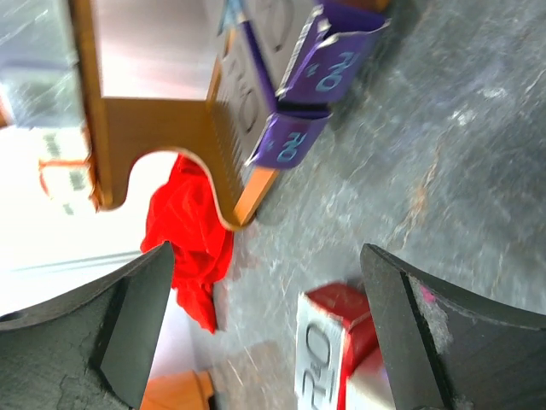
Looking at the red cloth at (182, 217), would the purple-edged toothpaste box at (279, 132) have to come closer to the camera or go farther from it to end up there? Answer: farther
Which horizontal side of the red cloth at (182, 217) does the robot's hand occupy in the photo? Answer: right
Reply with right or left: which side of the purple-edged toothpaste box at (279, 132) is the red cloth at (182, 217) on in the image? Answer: left
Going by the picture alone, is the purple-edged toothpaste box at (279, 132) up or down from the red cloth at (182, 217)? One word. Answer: up
